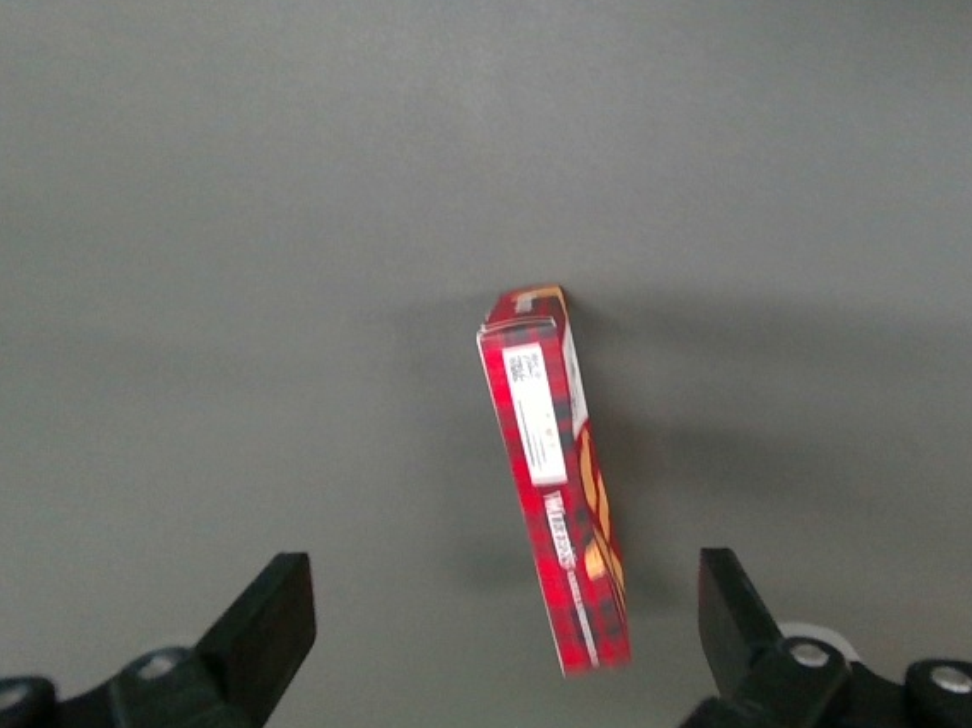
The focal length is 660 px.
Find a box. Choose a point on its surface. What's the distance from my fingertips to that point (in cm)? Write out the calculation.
Where the fingertips would meet: at (500, 554), depth ≈ 16.3 cm
Box: at (523, 340), depth ≈ 34.1 cm
Ahead = object depth − fingertip depth = 34.1 − 16.3 = 17.8 cm
Right of the fingertips ≈ -0.1 cm
Down from the fingertips ≈ -5.3 cm
Distance = √(ahead² + right² + down²) = √(17.8² + (-0.1)² + (-5.3)²) = 18.6 cm
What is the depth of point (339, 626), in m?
0.51
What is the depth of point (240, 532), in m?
0.49
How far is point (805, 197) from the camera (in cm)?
39.7
